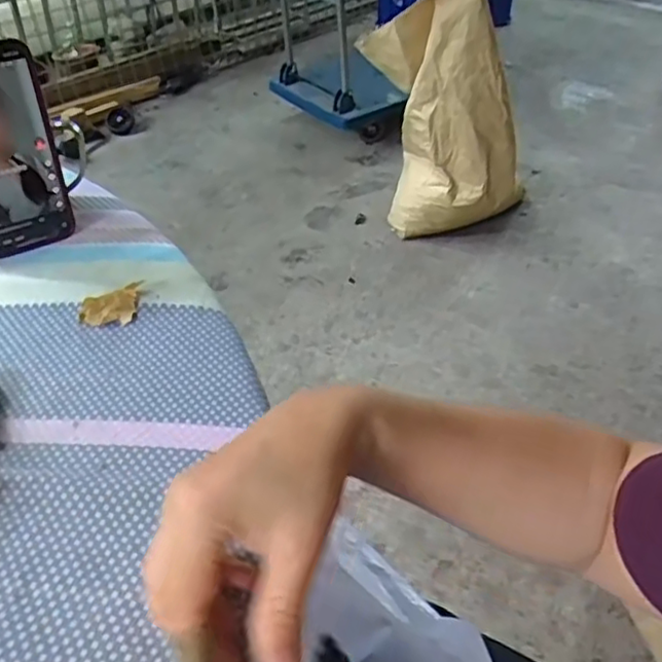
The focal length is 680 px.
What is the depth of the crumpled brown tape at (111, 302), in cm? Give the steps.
Opposite edges: (78, 314), (143, 293)
True size ~ 4.7 cm
Apparent size = sqrt((143 - 78)**2 + (314 - 293)**2) = 68 px
Depth = focal length * true size / apparent size = 680 * 4.7 / 68 = 47.0 cm
